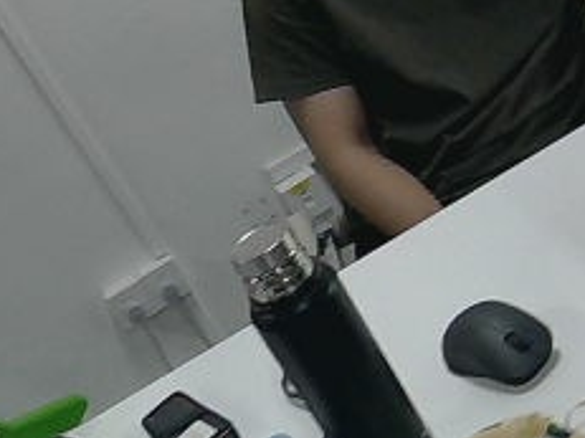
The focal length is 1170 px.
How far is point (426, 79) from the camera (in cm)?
144.5
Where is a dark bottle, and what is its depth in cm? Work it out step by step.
Location: (305, 317)
Opposite edges: (294, 382), (371, 334)
Size in the image = √((371 − 294)² + (382 − 334)²) = 91 px
Actual size ≈ 6.6 cm
Depth = focal length × actual size / size in the image = 1170 × 6.6 / 91 = 84.9 cm
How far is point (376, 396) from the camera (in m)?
0.85
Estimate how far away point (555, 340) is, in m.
0.93
